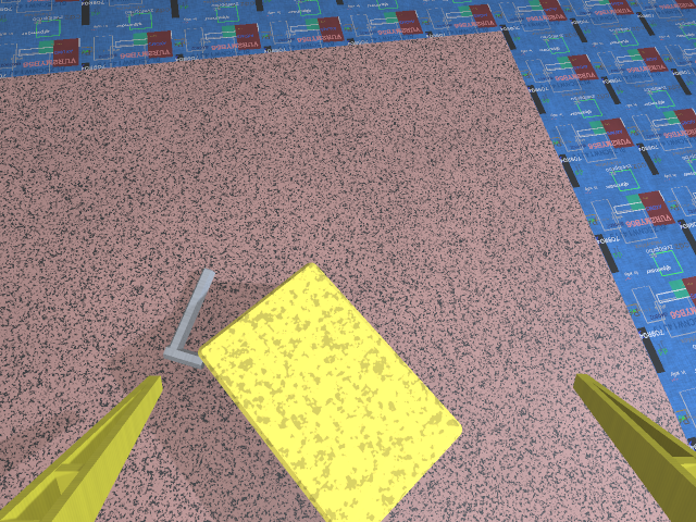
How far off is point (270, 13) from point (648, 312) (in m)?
1.427

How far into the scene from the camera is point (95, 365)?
0.717ft

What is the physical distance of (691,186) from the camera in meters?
1.259

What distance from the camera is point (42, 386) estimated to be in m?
0.213

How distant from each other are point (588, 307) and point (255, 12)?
4.809 ft

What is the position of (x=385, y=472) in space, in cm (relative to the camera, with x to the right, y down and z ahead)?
(1.6, 8.8, 17.5)

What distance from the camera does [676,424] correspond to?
0.760ft

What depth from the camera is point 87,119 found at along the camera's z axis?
27.2 cm

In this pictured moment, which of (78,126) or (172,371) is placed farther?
(78,126)

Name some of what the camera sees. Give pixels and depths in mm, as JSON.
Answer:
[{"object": "sponge", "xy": [331, 398], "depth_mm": 184}, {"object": "hex key", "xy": [187, 323], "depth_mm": 224}]

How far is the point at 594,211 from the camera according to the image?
1.199 metres

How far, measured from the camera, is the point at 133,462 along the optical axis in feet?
0.670

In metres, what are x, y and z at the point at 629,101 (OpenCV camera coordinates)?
(0.908, -0.514, 1.362)

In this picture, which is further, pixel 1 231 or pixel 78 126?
pixel 78 126

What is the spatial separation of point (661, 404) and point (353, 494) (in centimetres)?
18.4

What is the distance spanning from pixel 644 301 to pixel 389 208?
3.741 feet

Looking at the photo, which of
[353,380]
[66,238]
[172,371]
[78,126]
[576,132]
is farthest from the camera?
[576,132]

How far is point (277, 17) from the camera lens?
1.371 m
